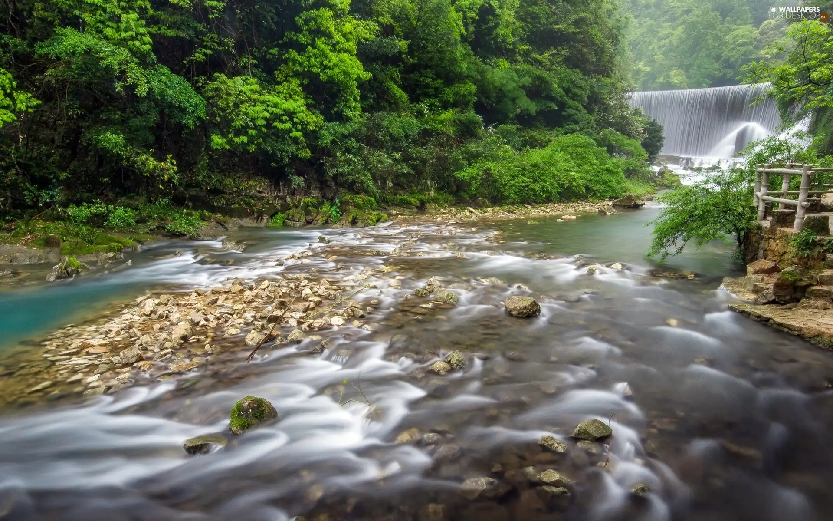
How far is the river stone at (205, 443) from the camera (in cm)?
345.3
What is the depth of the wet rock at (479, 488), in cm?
303.3
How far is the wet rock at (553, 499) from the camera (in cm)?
293.9
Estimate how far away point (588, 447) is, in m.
3.438
